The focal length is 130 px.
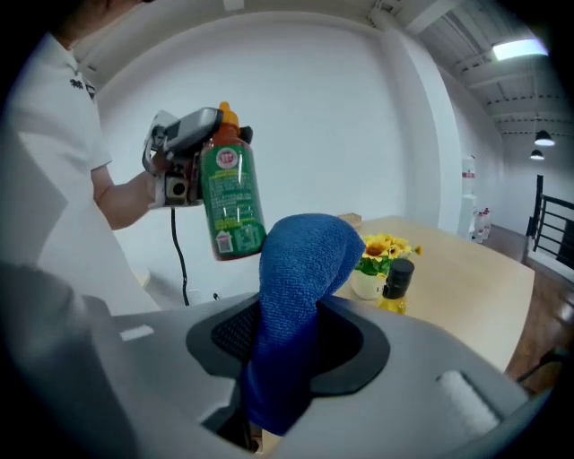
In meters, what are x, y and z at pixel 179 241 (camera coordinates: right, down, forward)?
(-0.792, 0.100, 0.836)

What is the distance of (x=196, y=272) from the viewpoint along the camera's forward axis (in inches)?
36.24

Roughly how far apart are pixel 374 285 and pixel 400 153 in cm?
112.5

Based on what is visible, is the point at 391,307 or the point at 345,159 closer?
the point at 391,307

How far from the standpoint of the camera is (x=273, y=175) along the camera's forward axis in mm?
792

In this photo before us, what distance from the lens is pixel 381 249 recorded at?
0.298 metres

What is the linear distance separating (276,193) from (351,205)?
1.715ft

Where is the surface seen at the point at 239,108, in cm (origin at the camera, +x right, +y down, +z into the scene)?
(-30.4, -74.1, 64.8)

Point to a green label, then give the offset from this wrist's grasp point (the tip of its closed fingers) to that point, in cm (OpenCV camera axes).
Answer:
[228,202], offset (-3.7, -7.2, -1.2)

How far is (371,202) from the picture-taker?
90.7 cm

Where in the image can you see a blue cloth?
(295, 305)

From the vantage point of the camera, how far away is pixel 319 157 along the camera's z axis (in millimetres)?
789

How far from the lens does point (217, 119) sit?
0.093 metres

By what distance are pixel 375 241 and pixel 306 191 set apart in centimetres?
59.6

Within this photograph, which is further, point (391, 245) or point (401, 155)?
point (401, 155)

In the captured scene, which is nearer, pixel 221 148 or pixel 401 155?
pixel 221 148

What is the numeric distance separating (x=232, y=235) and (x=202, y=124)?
0.342 feet

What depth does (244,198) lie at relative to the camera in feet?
0.322

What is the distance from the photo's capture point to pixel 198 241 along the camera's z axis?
0.855 meters
